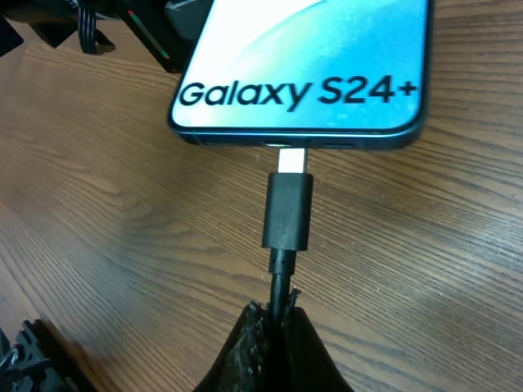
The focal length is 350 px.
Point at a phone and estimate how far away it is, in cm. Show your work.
Location: (304, 77)
Endpoints: (183, 74), (427, 74)
Size in pixels = 427 - 183 = 244 px
True size ≈ 7.4 cm
Distance from the camera = focal length * true size / size in pixels = 350 * 7.4 / 244 = 10.6 cm
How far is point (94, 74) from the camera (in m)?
0.540
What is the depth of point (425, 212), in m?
0.255
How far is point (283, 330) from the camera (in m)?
0.078
